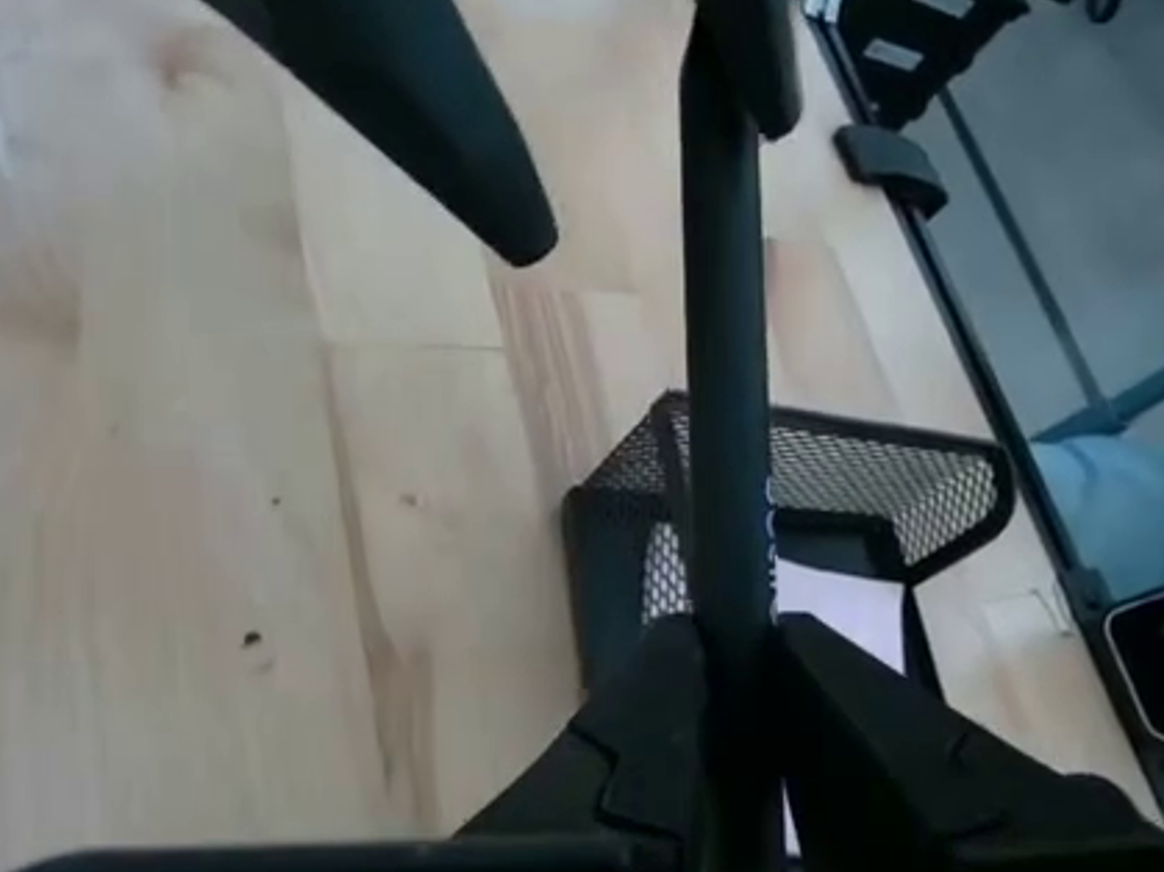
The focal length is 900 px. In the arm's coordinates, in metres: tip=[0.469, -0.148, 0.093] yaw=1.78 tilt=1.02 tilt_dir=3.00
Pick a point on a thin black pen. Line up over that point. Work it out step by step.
Thin black pen: at (726, 395)
Where the gripper would land: (735, 643)
Error right in the image ≈ -0.012 m
Error up in the image ≈ 0.021 m
Image right, in the arm's axes = (cos(yaw), sin(yaw)) = (cos(1.78), sin(1.78)) = (-0.208, 0.978)
Image up, in the arm's axes = (-sin(yaw), cos(yaw)) = (-0.978, -0.208)
Move = error right × image right + error up × image up = -0.012 × (-0.208, 0.978) + 0.021 × (-0.978, -0.208) = (-0.018, -0.016) m
Target = tip + move = (0.469, -0.148) + (-0.018, -0.016) = (0.451, -0.164) m
Distance to move = √((-0.018)² + (-0.016)²) = 0.024 m
Lined up to begin with (within 0.02 m)? 0.024 ≥ 0.02, so no
